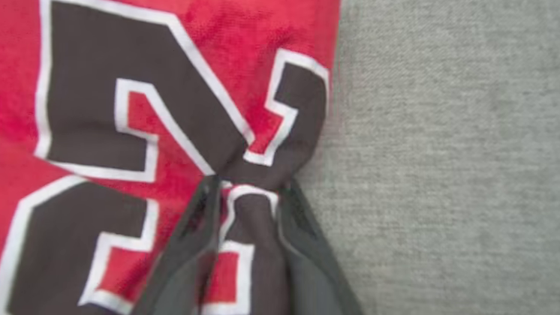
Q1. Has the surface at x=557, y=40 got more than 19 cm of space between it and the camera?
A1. Nope

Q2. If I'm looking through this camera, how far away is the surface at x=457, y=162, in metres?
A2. It's roughly 0.095 m from the lens.

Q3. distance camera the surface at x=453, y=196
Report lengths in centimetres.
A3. Around 9.2 cm.

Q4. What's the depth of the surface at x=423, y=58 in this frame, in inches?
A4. Roughly 4.2 in.

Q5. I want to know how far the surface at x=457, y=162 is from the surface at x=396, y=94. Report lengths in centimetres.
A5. That's roughly 2.3 cm.

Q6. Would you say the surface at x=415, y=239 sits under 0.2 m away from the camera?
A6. Yep

